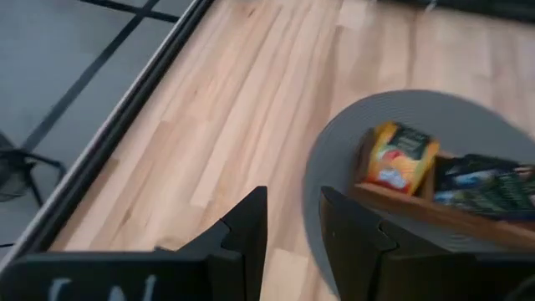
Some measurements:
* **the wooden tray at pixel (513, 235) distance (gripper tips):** 0.32 m
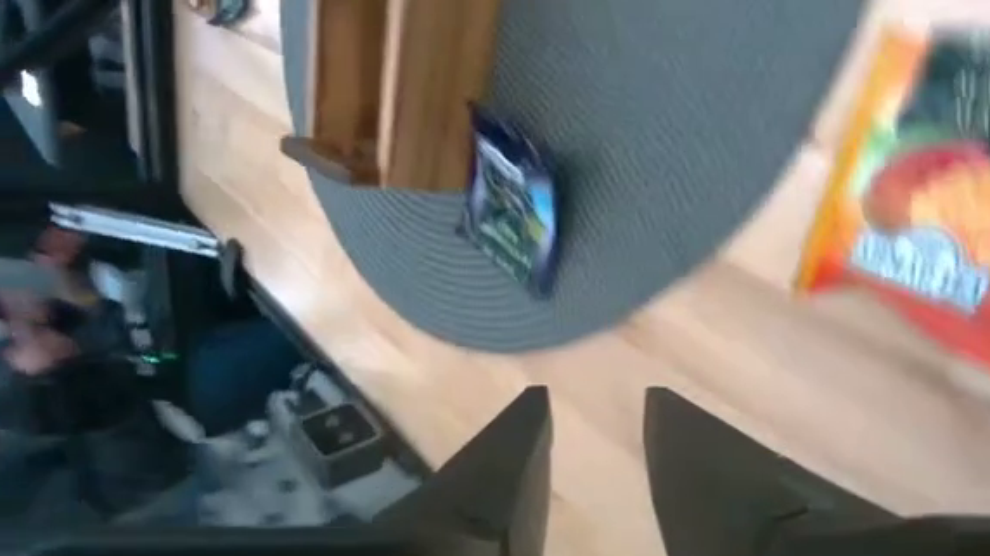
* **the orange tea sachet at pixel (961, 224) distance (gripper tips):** 0.12 m
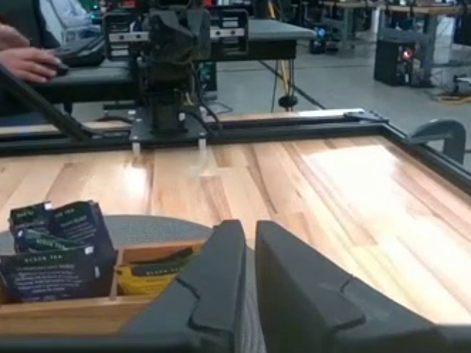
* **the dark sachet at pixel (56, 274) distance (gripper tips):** 0.24 m
